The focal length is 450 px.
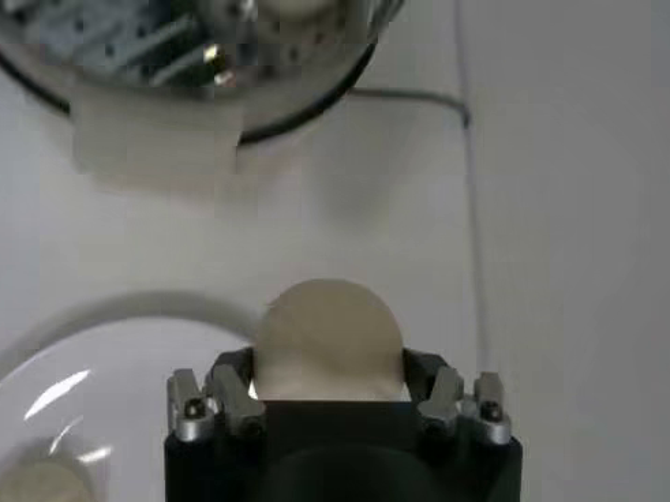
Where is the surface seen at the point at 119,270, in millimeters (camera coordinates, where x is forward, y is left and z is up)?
(393, 197, -18)

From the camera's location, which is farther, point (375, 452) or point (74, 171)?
point (74, 171)

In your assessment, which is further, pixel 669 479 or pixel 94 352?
pixel 94 352

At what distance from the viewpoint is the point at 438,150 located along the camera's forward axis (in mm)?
519

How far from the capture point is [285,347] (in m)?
0.208

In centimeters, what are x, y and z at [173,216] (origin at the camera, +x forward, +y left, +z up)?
(41.6, 15.4, 3.3)

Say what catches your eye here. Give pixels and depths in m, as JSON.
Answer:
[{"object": "baozi", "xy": [329, 341], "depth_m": 0.210}]

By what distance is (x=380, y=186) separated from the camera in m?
0.488

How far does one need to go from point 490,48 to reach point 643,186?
0.827 ft

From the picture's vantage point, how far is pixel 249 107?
0.245 meters

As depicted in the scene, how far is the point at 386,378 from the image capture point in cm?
21.1

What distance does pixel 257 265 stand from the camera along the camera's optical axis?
0.433m

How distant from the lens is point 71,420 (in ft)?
1.162

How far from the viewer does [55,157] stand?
39.3cm

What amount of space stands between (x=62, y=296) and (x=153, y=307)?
78 mm

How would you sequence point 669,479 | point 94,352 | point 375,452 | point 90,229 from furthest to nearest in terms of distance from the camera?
point 90,229
point 94,352
point 669,479
point 375,452

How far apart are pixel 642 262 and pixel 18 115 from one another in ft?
1.716

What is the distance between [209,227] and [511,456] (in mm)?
343
